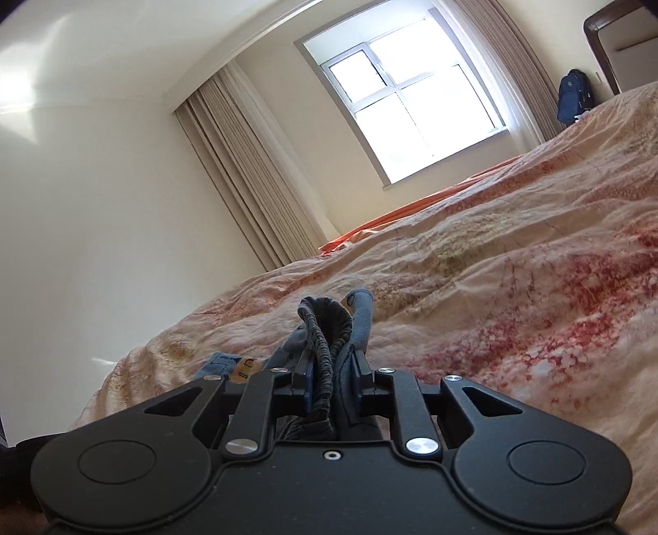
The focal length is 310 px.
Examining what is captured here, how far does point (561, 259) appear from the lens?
194mm

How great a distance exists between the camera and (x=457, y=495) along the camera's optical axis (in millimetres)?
41

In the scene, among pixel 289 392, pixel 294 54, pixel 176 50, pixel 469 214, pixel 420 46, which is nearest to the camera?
pixel 289 392

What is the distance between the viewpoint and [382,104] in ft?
9.279

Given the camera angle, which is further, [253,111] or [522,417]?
[253,111]

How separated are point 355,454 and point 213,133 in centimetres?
307.1

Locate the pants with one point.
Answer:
(362,309)

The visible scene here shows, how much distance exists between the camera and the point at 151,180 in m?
1.958

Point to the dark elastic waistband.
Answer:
[327,329]

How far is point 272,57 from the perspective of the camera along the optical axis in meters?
2.267

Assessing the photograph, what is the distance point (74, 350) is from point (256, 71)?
8.904 ft

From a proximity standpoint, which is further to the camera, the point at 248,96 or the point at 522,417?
the point at 248,96

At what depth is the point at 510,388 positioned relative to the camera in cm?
13.8

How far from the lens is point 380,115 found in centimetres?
286.5

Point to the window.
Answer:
(411, 87)

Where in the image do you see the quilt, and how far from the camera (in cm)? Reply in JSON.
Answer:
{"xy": [514, 268], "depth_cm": 22.8}

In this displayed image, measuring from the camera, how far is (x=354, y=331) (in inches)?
5.71

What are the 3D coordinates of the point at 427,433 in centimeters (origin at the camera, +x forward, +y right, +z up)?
(6.2, 2.1, -3.4)

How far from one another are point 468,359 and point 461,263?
146mm

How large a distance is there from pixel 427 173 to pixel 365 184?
0.546 metres

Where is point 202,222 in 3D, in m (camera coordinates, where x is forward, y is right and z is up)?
(2.346, -1.079, 0.515)
